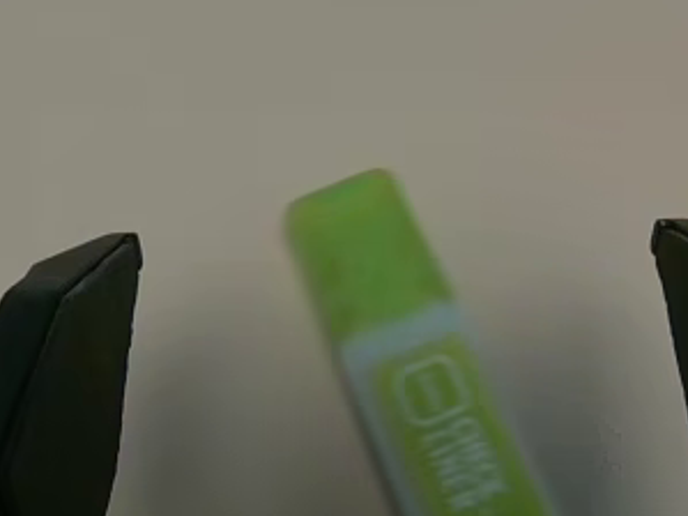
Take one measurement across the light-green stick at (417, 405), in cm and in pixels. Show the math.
Physical size: about 2.4 cm
Edge pixels: (361, 432), (482, 375)
Apparent size = sqrt((482 - 361)^2 + (432 - 375)^2) = 134 px
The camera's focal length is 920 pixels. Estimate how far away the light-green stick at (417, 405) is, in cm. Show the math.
Depth = focal length * physical size / apparent size = 920 * 2.4 / 134 = 16.5 cm
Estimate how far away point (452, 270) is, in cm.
18.1
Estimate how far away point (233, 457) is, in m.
0.168
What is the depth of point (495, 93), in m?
0.201
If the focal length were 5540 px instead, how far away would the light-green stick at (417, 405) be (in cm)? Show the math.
Depth = focal length * physical size / apparent size = 5540 * 2.4 / 134 = 99.2 cm
